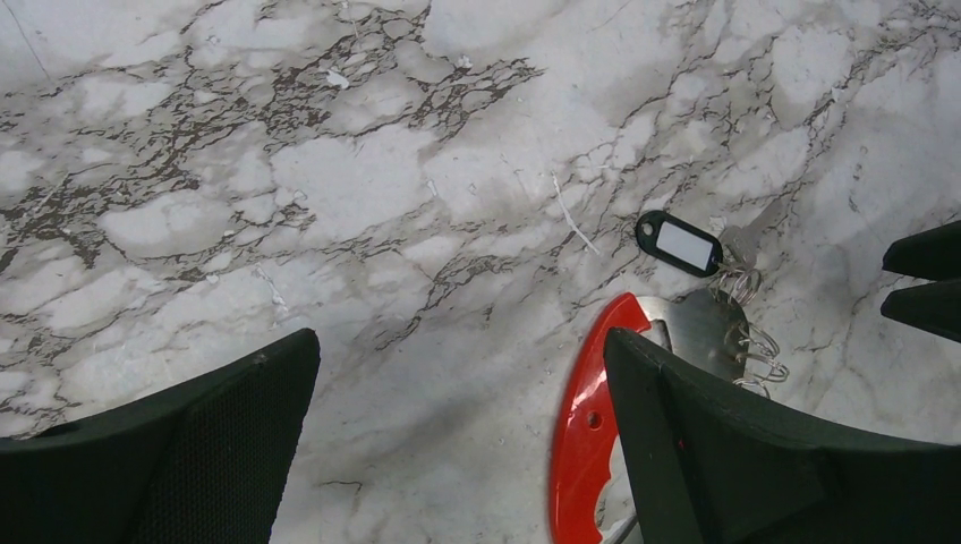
How far are the fingers' ends from the red handle located at (584,436) in inches? Tell me briefly.
3.7 inches, roughly.
Which direction, left or right, aligns the end effector with the metal plate located at (702,324)? Tell me briefly.
Looks like right.
Forward gap along the tool axis between gripper tips and the metal plate located at (702,324) in inches? Tell me briefly.
Roughly 2.1 inches.
